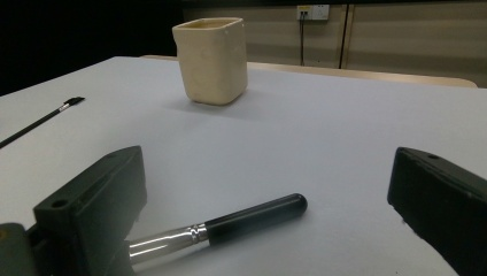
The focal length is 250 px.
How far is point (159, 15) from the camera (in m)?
1.420
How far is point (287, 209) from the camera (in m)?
0.187
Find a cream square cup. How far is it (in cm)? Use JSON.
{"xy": [208, 37], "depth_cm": 31.2}
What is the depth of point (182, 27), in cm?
35.2
